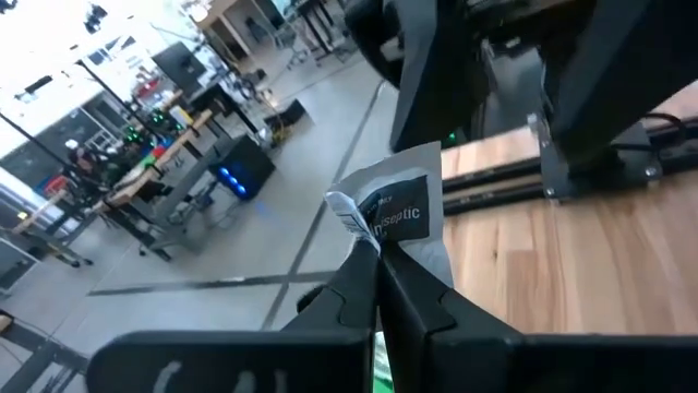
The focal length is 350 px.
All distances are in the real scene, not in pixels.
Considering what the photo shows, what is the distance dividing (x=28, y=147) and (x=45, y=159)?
171 mm

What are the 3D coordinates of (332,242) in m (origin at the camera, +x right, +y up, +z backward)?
(-0.121, -0.276, -2.262)

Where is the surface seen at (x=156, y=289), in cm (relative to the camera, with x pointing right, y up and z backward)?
(-183.4, -85.0, -330.5)

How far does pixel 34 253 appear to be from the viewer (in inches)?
178.41

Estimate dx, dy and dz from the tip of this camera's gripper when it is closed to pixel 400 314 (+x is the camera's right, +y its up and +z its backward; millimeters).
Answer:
(1, -6, 32)

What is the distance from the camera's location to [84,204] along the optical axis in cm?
332.6

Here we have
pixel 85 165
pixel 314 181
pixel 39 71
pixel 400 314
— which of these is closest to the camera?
pixel 400 314

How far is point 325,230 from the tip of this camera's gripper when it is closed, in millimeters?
2324

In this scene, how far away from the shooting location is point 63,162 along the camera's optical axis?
131.06 inches

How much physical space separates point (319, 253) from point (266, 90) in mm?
3783

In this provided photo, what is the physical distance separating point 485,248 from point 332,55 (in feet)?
18.154

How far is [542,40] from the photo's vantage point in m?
0.148

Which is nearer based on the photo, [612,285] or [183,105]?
[612,285]

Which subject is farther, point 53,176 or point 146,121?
point 53,176

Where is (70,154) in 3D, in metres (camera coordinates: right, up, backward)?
(-2.733, 0.439, -3.399)

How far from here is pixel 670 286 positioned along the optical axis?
0.342 meters

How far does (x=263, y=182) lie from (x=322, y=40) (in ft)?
9.134

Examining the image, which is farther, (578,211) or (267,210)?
(267,210)

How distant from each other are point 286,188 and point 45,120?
8.673ft

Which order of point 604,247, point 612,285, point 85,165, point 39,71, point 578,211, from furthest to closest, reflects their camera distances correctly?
point 39,71 > point 85,165 > point 578,211 > point 604,247 > point 612,285

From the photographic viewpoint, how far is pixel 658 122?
45.1 centimetres

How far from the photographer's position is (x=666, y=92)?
0.082 m

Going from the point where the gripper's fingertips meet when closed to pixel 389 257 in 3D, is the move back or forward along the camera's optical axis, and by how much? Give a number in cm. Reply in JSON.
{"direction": "back", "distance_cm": 1.8}

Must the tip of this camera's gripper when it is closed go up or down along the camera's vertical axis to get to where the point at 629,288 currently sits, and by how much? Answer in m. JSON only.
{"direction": "down", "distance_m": 0.073}

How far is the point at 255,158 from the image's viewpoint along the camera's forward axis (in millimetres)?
3595

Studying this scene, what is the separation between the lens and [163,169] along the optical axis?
319.5 cm

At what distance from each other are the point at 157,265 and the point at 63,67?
2.359 m
